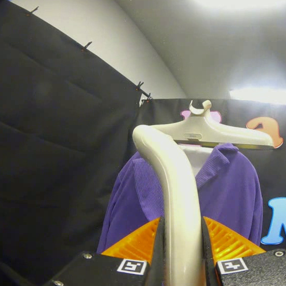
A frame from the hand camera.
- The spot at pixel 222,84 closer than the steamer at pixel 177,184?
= no
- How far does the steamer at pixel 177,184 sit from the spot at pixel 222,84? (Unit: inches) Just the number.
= 137.8
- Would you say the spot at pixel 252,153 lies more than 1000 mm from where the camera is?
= no
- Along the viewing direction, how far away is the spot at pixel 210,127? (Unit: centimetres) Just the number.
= 39.8
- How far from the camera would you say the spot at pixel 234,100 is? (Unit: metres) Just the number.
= 1.032
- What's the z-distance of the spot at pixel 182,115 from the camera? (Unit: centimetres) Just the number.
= 114.3
